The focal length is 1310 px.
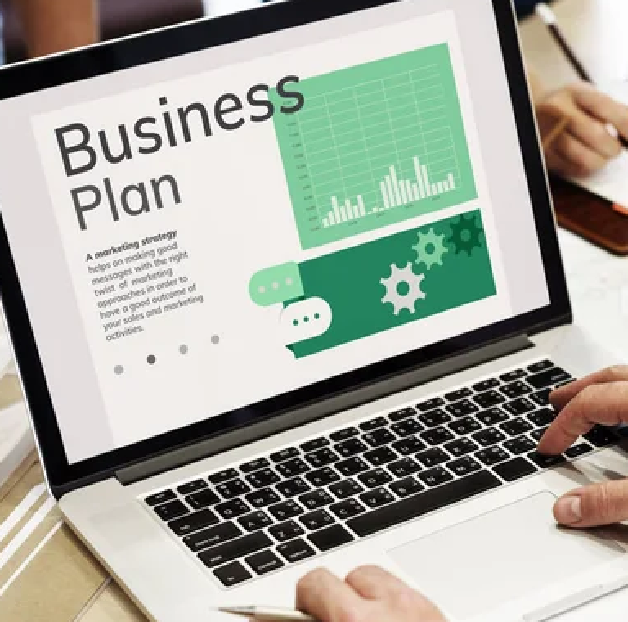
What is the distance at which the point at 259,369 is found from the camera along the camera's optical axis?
3.17 ft

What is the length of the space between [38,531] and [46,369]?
0.11 m

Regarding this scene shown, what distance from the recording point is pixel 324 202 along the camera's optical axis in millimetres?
986

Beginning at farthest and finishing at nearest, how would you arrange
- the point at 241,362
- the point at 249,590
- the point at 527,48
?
1. the point at 527,48
2. the point at 241,362
3. the point at 249,590

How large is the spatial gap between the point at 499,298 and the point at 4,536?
1.39 feet

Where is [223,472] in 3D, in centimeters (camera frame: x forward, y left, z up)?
(93, 6, -11)

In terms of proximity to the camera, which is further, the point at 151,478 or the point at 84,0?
the point at 84,0

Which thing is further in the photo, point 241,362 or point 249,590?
point 241,362

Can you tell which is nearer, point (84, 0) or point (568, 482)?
point (568, 482)

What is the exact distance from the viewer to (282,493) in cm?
90

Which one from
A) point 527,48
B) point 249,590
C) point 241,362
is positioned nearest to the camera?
point 249,590

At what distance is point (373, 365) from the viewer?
1.01 meters

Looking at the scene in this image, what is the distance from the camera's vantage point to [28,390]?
2.93 ft

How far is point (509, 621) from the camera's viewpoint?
78cm

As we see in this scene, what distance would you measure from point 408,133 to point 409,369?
0.18 metres

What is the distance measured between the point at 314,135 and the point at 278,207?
61mm

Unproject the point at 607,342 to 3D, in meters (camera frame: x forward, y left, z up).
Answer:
(1.11, -0.25, -0.03)

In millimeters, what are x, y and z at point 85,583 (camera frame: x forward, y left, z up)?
(865, 151, -180)

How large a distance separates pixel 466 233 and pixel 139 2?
5.28 feet

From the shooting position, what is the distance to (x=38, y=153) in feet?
2.96

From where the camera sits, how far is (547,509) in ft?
2.87

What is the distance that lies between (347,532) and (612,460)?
20cm

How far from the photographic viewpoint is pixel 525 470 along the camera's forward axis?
2.99 ft
